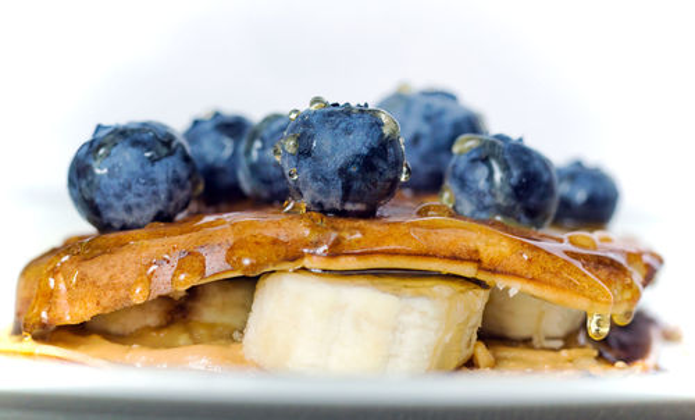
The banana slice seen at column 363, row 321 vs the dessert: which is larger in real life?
Between the dessert and the banana slice seen at column 363, row 321, the physically larger object is the dessert.
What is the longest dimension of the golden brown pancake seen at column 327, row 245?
The longest side of the golden brown pancake seen at column 327, row 245 is approximately 7.8 cm.
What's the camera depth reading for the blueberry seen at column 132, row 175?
The depth of the blueberry seen at column 132, row 175 is 15.7 cm.
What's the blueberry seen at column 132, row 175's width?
Measured across, the blueberry seen at column 132, row 175 comes to 1.7 cm.
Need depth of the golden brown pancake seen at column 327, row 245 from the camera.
The golden brown pancake seen at column 327, row 245 sits 14.1 cm from the camera.
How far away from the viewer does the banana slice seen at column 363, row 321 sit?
The distance from the camera to the banana slice seen at column 363, row 321 is 13.9 cm.
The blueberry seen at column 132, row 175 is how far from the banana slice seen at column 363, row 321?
The distance from the banana slice seen at column 363, row 321 to the blueberry seen at column 132, row 175 is 4.0 cm.
